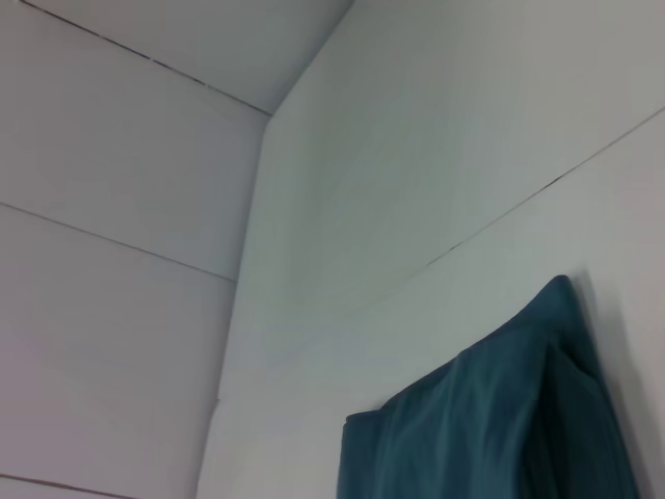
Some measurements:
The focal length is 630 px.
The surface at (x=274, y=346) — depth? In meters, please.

0.856

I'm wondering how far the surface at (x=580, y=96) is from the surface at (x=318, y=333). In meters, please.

0.402

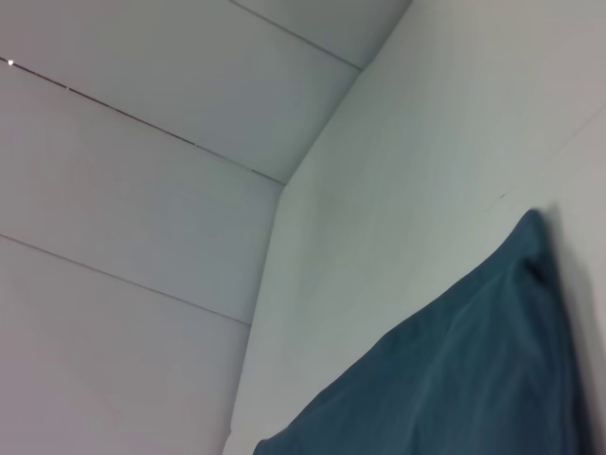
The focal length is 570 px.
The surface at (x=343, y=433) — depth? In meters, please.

0.585

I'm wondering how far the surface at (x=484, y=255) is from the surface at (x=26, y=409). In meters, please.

0.769

